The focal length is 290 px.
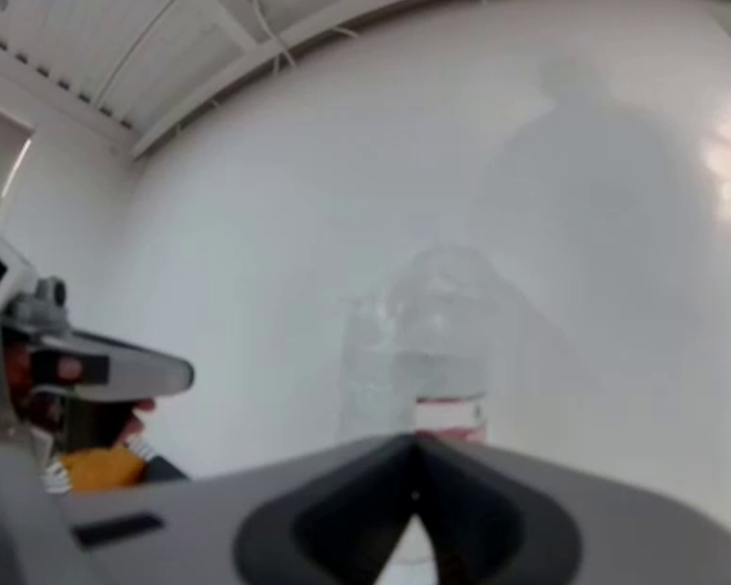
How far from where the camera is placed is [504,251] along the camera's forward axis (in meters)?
0.587

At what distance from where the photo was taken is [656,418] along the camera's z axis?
34.7 centimetres

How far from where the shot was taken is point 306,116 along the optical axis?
113.8cm

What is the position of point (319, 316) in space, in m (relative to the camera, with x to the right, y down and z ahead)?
(-0.128, 0.066, 0.802)

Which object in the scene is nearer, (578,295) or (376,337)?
(376,337)

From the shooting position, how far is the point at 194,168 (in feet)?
5.317

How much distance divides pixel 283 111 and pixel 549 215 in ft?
4.237

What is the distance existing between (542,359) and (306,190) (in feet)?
2.909

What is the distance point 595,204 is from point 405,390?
582 millimetres

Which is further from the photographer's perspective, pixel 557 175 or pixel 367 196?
pixel 367 196

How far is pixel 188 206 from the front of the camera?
1.483 m

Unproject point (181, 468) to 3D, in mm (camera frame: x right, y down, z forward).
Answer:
(-780, 705, 997)

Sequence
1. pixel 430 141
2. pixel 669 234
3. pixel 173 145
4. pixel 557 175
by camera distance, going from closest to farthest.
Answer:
1. pixel 669 234
2. pixel 557 175
3. pixel 430 141
4. pixel 173 145

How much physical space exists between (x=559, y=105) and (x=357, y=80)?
81.2 cm

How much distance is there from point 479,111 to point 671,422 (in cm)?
92.0

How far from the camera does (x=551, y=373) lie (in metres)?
0.478

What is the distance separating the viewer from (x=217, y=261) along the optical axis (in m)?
1.157

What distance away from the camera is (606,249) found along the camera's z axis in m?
0.470

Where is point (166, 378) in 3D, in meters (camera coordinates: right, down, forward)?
(-0.125, 0.052, 0.161)

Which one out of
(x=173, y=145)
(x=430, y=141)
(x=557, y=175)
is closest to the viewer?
(x=557, y=175)

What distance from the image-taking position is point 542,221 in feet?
1.828

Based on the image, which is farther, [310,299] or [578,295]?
[310,299]

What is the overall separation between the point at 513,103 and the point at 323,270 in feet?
2.435
